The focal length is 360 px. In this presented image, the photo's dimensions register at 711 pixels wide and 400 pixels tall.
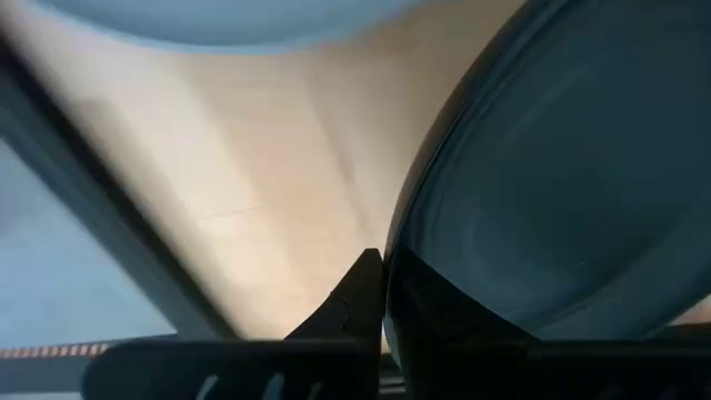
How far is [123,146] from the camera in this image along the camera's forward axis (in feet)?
0.56

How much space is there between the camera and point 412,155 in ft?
0.54

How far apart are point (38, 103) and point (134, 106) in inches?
1.62

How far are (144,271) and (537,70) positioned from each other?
0.22 meters

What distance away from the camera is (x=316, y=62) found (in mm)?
143

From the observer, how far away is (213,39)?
0.12 meters

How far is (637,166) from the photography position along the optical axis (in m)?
0.14

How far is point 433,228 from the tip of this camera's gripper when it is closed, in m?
0.02

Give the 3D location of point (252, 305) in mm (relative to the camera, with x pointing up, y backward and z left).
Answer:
(-67, -238, 70)

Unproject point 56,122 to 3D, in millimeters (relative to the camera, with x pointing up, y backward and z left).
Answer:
(37, -162, 137)

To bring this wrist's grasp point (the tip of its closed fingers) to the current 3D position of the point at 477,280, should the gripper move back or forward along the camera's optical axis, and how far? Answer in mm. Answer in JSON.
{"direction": "forward", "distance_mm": 28}

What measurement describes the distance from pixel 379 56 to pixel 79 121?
0.14 m

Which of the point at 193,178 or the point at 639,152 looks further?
the point at 193,178

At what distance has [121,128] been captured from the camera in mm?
164

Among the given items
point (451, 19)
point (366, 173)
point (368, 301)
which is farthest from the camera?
point (366, 173)

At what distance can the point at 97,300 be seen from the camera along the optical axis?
0.734 feet

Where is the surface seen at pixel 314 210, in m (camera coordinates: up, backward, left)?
(-0.004, -0.187, 0.023)

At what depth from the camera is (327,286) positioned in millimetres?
222

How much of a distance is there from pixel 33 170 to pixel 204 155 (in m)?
0.08

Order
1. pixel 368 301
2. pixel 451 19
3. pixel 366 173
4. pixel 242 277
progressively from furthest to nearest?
pixel 242 277 → pixel 366 173 → pixel 451 19 → pixel 368 301

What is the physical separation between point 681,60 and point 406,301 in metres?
0.13

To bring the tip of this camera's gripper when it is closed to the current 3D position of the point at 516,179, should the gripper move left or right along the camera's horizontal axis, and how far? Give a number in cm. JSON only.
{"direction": "right", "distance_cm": 4.5}

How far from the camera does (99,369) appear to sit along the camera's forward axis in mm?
36

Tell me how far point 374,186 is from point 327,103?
46 millimetres

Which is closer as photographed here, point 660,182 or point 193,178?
point 660,182

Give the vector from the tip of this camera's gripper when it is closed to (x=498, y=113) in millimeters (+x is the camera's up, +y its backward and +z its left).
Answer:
(47, -2, -33)
